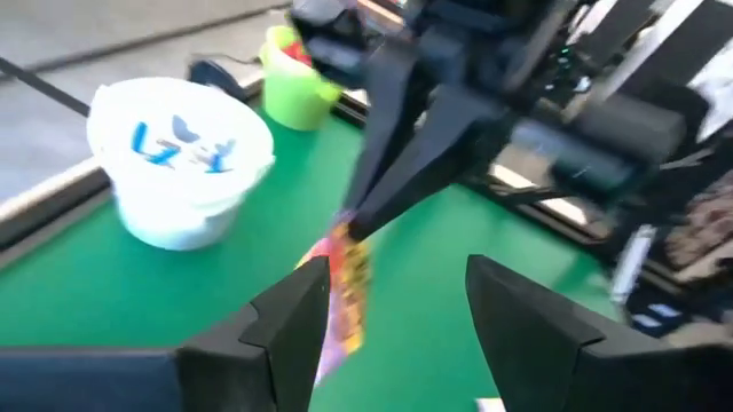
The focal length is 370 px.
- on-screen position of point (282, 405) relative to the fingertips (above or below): Below.
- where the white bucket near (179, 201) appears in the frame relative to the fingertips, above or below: Above.
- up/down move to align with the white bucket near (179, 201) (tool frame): Down by 46 millimetres.
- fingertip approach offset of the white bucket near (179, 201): 200 millimetres.
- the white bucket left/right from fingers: Left by 172 millimetres.
